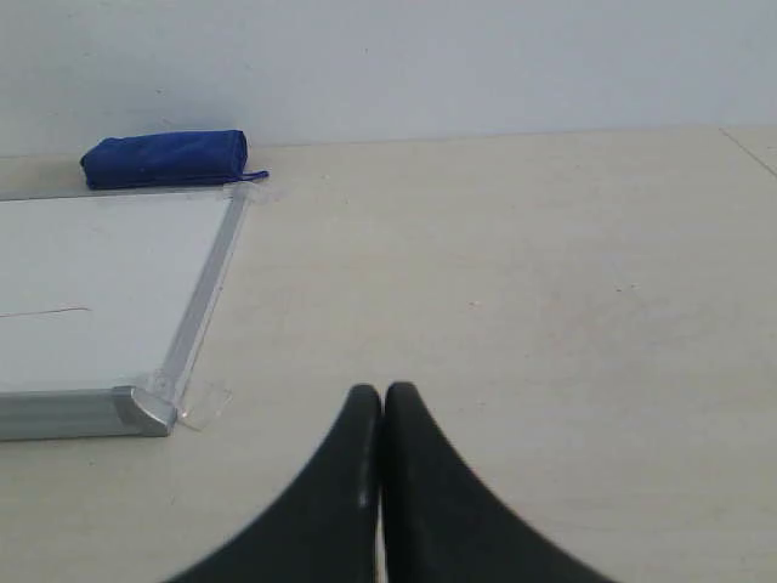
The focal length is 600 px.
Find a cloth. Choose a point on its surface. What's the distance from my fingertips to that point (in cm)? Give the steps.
Where the fingertips would meet: pixel (384, 426), depth ≈ 12.0 cm
Cloth: pixel (165, 159), depth ≈ 57.4 cm
Ahead = object depth - fingertip depth = 57.4 - 12.0 = 45.4 cm
Right of the fingertips ≈ -21.0 cm
Down from the fingertips ≈ -13.5 cm
Distance = √(ahead² + right² + down²) = √(45.4² + (-21.0)² + (-13.5)²) = 51.8 cm
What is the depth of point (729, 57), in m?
0.61
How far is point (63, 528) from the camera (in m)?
0.30
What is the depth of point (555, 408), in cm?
34.1
